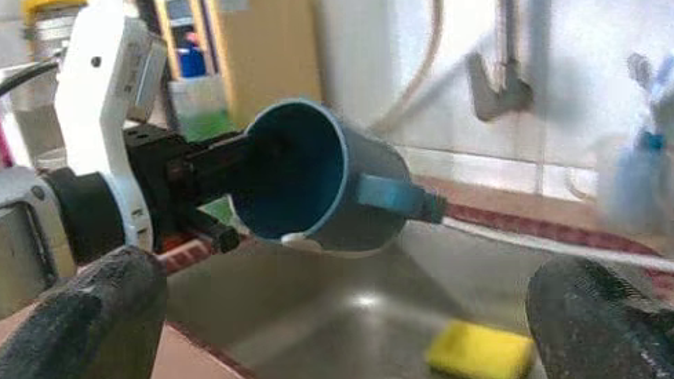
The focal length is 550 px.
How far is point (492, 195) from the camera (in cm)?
63.4
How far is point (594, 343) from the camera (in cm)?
7.7
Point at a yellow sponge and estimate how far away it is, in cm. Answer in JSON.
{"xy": [489, 357], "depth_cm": 57.6}
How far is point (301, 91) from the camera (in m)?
0.754
